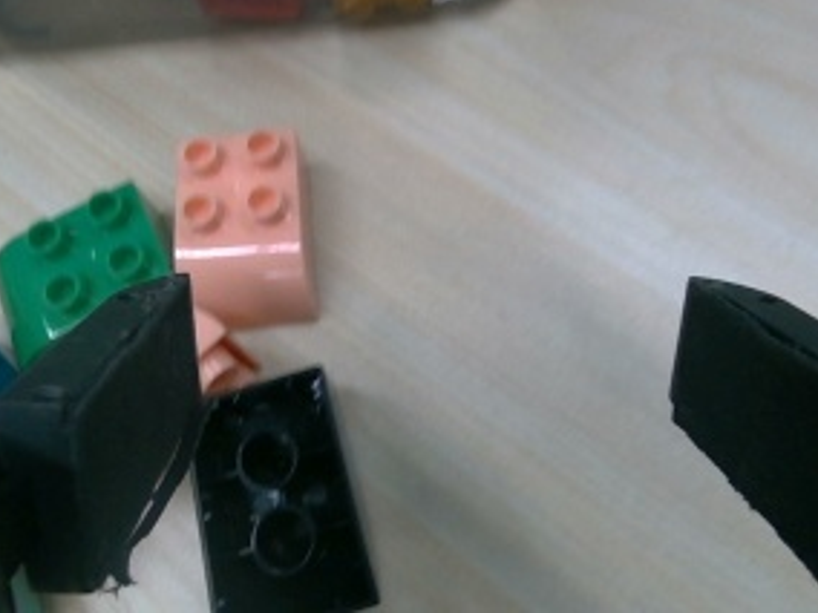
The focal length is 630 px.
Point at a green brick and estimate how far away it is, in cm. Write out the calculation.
Location: (90, 251)
Edge pixels: (4, 310), (150, 217)
Span in pixels = √((150 − 4)² + (310 − 217)²) = 173 px
Physical span ≈ 4.3 cm
Depth = focal length × physical span ÷ span in pixels = 630 × 4.3 ÷ 173 = 15.7 cm
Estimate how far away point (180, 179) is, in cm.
15.9
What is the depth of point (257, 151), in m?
0.159
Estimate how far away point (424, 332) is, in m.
0.160
